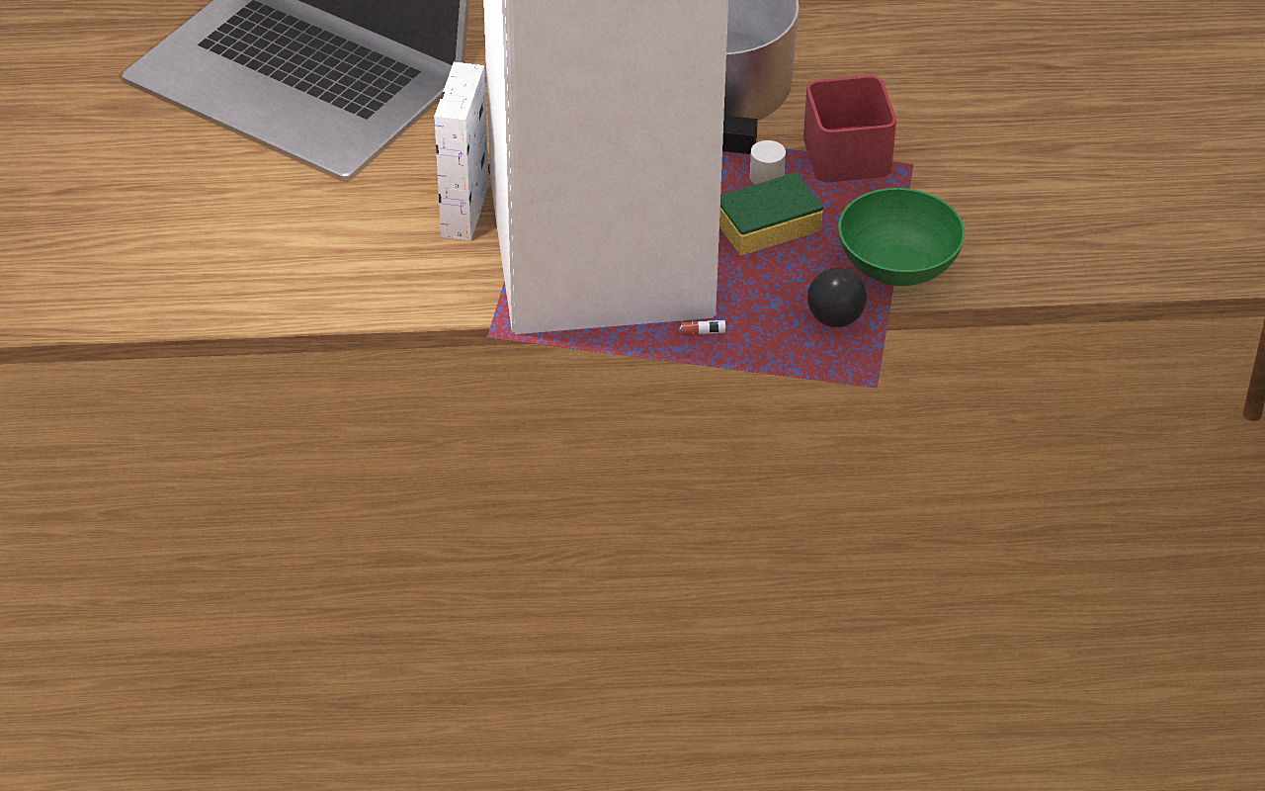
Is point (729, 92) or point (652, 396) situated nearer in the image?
point (729, 92)

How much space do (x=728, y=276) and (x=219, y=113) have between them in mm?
670

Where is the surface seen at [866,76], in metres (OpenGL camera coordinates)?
(0.280, 0.382, -3.342)

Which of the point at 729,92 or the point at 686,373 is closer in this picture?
the point at 729,92

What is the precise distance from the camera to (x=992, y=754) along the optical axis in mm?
3721

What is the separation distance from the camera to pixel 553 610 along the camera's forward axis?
389.4 cm

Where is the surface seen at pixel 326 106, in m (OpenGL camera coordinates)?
(-0.372, 0.352, -3.397)

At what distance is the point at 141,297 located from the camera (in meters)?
3.17

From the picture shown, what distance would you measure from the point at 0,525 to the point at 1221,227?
179.4cm

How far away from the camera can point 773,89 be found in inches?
133.27

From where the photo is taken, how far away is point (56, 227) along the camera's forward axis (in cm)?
325.3

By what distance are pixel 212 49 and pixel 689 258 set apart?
0.75 metres

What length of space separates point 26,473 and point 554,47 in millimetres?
1532

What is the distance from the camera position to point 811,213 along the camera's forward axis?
10.596 ft

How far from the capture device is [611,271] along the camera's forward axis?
3.08m

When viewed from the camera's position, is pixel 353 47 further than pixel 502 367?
No

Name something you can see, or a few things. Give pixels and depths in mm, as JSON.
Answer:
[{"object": "sponge", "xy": [770, 214], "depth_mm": 3222}, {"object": "block", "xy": [739, 133], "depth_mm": 3338}]

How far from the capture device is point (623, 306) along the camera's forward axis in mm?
3123
